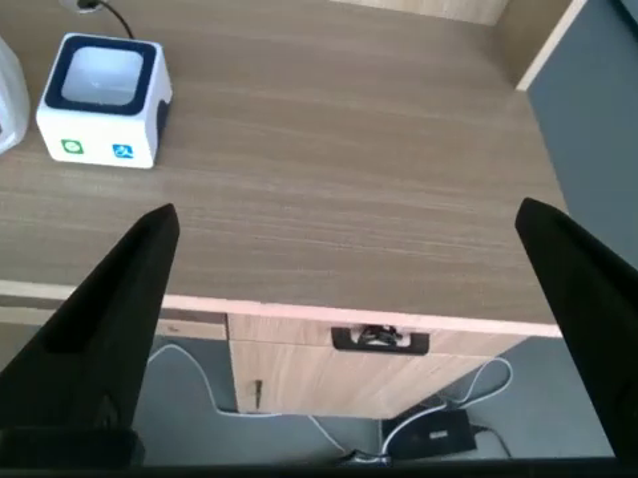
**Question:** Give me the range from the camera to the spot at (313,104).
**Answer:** Around 53.5cm.

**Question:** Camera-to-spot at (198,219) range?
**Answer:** Around 41.9cm.

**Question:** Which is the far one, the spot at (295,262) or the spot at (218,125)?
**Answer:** The spot at (218,125).

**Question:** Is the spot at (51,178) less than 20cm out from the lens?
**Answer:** No.

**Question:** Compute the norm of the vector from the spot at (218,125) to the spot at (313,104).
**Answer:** Around 12.2cm.

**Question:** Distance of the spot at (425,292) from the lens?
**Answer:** Around 42.3cm.

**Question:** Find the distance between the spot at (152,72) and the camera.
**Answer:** Around 42.9cm.

